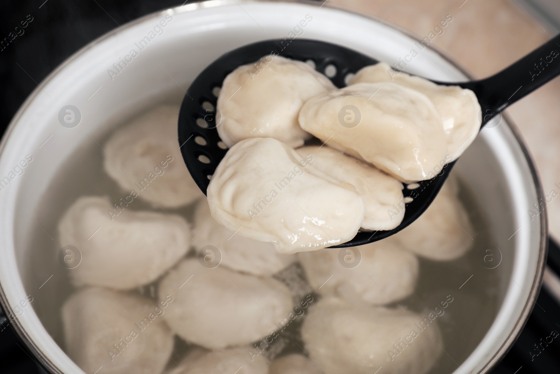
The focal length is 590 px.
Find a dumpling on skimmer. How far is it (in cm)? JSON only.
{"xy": [282, 198], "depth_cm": 23.1}
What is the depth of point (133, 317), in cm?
27.9
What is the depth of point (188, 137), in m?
0.264
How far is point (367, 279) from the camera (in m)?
0.298
